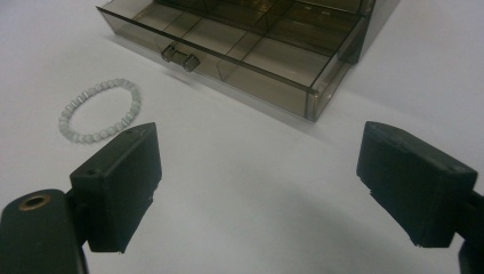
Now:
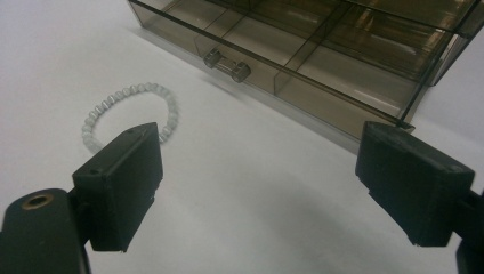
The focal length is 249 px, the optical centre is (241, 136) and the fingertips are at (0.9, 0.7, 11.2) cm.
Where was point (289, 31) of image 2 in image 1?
[239, 27]
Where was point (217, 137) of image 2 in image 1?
[172, 118]
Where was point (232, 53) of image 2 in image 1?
[185, 48]
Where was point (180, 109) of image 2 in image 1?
[142, 98]
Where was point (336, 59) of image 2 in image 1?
[277, 48]
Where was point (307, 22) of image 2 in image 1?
[254, 18]
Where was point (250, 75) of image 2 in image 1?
[199, 65]
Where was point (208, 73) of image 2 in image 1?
[167, 67]
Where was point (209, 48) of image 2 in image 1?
[166, 45]
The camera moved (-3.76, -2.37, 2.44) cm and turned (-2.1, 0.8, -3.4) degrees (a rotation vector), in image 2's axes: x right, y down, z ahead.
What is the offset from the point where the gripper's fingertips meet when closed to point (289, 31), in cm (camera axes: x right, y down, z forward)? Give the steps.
In image 1: (239, 27)
Lens distortion: small
Corrected for the turn = (239, 27) rotated by (2.1, -0.8, 3.4) degrees = (242, 16)
Disparity in x = 242 - 289 = -47 px
Pixels from centre = 242 - 241 = 1 px
Depth = (focal length * move right - pixels from centre * move ahead) / disparity = (249 * (-3.76) - 1 * 2.44) / (-47) = (-936.24 - 2.44) / (-47) = -938.68 / (-47) = 20.0 cm
Right of the camera = (x - centre x) * depth / focal length = (289 - 241) * 20.0 / 249 = 3.9 cm
Down from the camera = (y - centre y) * depth / focal length = (31 - 136) * 20.0 / 249 = -8.4 cm
Offset = (right, down, depth) - fingertips = (3.9, -8.4, 20.0) - (0.9, 0.7, 11.2) = (3.0, -9.1, 8.8) cm
Would closing now pinch that exact spot? no
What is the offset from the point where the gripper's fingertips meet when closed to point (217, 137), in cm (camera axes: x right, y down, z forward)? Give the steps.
In image 1: (172, 118)
Lens distortion: small
Corrected for the turn = (172, 118) rotated by (2.1, -0.8, 3.4) degrees = (169, 105)
Disparity in x = 169 - 217 = -48 px
Pixels from centre = 169 - 241 = -72 px
Depth = (focal length * move right - pixels from centre * move ahead) / disparity = (249 * (-3.76) - (-72) * 2.44) / (-48) = (-936.24 - (-175.68)) / (-48) = -760.56 / (-48) = 15.8 cm
Right of the camera = (x - centre x) * depth / focal length = (217 - 241) * 15.8 / 249 = -1.5 cm
Down from the camera = (y - centre y) * depth / focal length = (137 - 136) * 15.8 / 249 = 0.1 cm
Offset = (right, down, depth) - fingertips = (-1.5, 0.1, 15.8) - (0.9, 0.7, 11.2) = (-2.4, -0.6, 4.6) cm
Would closing now pinch that exact spot? no
